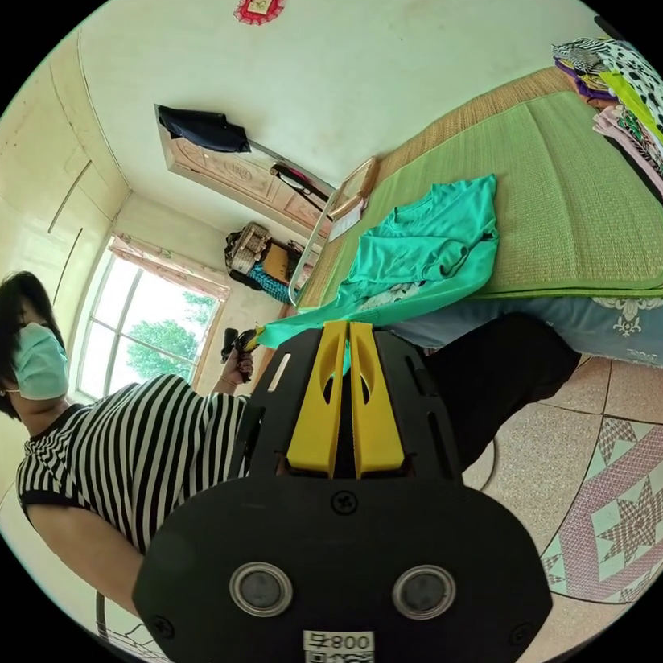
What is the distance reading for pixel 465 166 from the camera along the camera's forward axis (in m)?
0.48

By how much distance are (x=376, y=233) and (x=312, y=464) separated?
0.82m

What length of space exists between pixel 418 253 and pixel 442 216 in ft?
0.42

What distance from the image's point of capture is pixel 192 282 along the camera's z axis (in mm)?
2602

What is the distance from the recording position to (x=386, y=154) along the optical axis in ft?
3.21

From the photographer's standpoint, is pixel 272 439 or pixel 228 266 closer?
pixel 272 439

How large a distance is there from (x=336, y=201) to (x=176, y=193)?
7.146 ft

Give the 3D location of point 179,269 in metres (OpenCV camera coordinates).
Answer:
(-1.996, -0.792, 2.512)

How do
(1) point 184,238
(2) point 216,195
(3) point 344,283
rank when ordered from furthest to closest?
(1) point 184,238
(2) point 216,195
(3) point 344,283

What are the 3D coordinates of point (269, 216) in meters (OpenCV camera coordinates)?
(-0.645, -1.171, 2.097)

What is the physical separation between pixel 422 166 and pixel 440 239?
1.467 feet

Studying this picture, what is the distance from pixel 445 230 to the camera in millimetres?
474

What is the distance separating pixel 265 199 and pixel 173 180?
1149mm

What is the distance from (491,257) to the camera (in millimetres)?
342

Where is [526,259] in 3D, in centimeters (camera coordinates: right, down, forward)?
(33.4, -12.4, 28.3)

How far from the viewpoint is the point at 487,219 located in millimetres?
367

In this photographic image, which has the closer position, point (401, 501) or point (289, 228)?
point (401, 501)

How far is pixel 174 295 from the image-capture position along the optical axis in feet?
8.70

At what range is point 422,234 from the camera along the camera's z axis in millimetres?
550

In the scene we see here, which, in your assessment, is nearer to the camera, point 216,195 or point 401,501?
point 401,501

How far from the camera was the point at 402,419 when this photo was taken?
0.226 ft

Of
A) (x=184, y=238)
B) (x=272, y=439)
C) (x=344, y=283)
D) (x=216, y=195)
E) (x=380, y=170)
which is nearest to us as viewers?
(x=272, y=439)

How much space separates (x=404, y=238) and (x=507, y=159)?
0.37m
